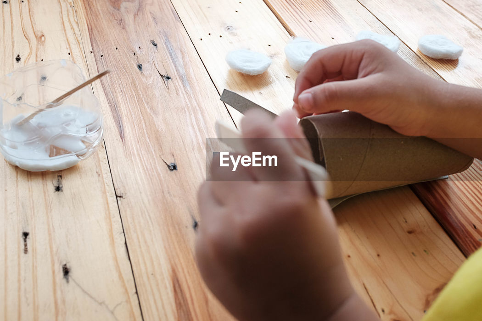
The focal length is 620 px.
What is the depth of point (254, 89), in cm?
43.4
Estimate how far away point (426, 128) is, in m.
0.353
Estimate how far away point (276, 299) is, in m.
0.262
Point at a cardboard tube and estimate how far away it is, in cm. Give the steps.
Location: (368, 151)
Endpoints: (220, 98), (465, 168)
Span in the image = √((465 - 220)² + (168 - 98)²) = 255 px
True span ≈ 14.5 cm
Depth = focal length × true span / span in the image = 620 × 14.5 / 255 = 35.3 cm
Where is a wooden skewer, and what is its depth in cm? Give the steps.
Location: (62, 97)
Endpoints: (16, 124), (108, 69)
Span in the image = √((108 - 16)² + (124 - 69)²) = 107 px
True span ≈ 6.3 cm
Depth = focal length × true span / span in the image = 620 × 6.3 / 107 = 36.5 cm
